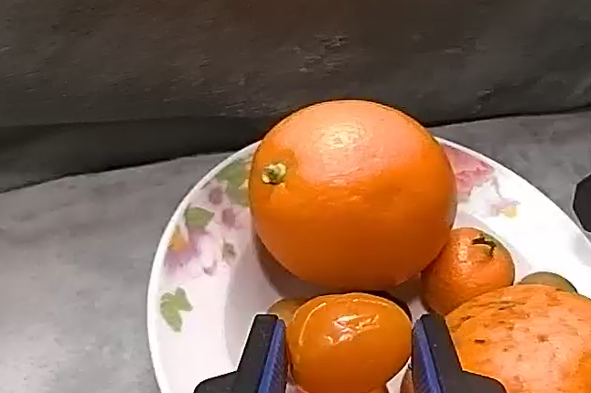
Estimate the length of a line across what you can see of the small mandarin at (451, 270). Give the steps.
Physical size ≈ 3.5 cm
Edge pixels: (421, 286), (504, 245)
Apparent size = √((504 − 421)² + (286 − 245)²) = 93 px
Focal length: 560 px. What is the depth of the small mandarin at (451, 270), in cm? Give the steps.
Distance from the camera = focal length × physical size ÷ apparent size = 560 × 3.5 ÷ 93 = 21.1 cm
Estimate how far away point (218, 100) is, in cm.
22.6
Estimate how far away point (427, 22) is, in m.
0.253
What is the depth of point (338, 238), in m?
0.166
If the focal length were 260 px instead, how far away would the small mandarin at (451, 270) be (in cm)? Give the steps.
Distance from the camera = focal length × physical size ÷ apparent size = 260 × 3.5 ÷ 93 = 9.8 cm
